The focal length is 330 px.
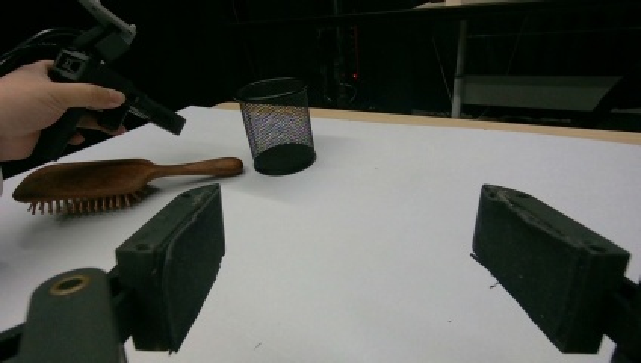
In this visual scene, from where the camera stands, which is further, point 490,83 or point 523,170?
point 490,83

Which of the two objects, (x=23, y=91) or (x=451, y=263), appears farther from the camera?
(x=23, y=91)

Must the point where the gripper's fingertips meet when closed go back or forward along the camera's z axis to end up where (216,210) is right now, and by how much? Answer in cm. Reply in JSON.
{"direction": "back", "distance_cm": 2.1}

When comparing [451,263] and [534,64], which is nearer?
[451,263]

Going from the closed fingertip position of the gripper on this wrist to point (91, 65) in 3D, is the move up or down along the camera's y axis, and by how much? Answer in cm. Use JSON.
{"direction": "up", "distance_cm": 12.0}

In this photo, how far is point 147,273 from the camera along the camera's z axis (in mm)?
63

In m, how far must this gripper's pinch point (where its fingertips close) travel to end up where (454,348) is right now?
0.140

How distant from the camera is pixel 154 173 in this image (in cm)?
38.2

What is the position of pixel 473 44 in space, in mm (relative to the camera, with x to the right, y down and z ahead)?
(815, -720, 1728)

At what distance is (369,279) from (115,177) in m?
0.299

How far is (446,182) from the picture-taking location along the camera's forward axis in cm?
34.3

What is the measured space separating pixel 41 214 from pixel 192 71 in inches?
51.17

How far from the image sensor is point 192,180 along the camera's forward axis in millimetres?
418

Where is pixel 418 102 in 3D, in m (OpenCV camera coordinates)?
(0.609, -0.488, 2.036)

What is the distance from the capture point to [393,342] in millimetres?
199

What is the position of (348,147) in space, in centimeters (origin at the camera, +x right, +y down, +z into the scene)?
(3.9, -4.5, 44.5)

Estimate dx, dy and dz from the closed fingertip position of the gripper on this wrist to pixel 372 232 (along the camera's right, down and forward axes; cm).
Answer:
(3.8, 3.9, 17.8)

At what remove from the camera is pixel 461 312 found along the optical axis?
0.694ft

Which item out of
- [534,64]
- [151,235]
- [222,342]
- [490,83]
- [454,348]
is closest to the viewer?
[151,235]

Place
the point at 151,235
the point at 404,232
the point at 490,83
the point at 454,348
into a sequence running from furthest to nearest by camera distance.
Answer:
the point at 490,83 → the point at 404,232 → the point at 454,348 → the point at 151,235

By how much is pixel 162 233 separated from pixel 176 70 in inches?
62.71

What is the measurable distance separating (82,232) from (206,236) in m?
0.343

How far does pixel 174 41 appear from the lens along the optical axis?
1419 mm

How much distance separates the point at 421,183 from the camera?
347mm

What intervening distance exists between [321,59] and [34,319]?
1991mm

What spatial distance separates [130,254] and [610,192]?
380 mm

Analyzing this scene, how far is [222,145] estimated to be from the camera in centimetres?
50.6
